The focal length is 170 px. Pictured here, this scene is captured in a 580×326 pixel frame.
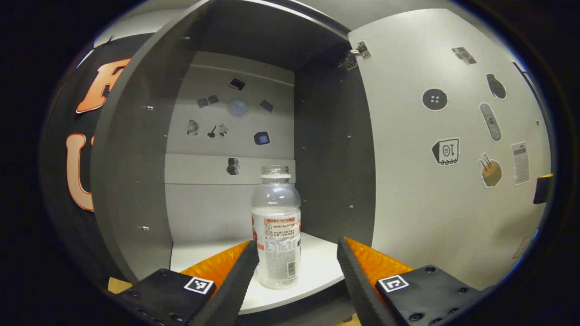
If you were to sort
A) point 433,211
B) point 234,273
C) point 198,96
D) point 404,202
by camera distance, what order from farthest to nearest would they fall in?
point 198,96, point 404,202, point 433,211, point 234,273

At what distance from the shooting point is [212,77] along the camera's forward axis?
0.389 meters

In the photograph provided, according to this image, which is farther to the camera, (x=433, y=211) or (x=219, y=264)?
(x=433, y=211)

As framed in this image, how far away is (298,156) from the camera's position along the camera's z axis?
0.474 meters

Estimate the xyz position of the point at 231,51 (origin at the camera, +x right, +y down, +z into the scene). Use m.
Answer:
(-0.182, -0.385, 0.393)

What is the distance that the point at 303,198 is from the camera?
0.444 meters

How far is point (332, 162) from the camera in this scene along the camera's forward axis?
1.211ft

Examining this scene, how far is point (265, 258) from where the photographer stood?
0.179 m

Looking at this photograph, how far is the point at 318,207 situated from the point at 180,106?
44.4 cm

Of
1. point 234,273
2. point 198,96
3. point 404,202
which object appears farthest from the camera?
point 198,96

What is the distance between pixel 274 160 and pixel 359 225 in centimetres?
27.8

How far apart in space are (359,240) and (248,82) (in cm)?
54.2

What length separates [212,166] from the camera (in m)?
0.364

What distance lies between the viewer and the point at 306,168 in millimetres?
441

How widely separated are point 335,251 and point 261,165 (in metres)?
0.291

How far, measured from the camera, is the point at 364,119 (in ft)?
0.971

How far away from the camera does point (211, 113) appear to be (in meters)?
0.382

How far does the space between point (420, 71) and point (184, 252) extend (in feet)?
1.955

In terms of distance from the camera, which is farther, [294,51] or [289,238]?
[294,51]

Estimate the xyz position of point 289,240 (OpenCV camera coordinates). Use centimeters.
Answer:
(-0.1, 10.5, 18.3)

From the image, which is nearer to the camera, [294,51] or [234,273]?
[234,273]

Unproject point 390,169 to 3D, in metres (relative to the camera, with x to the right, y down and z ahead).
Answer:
(0.163, 0.011, 0.243)

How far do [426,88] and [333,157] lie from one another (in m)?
0.251
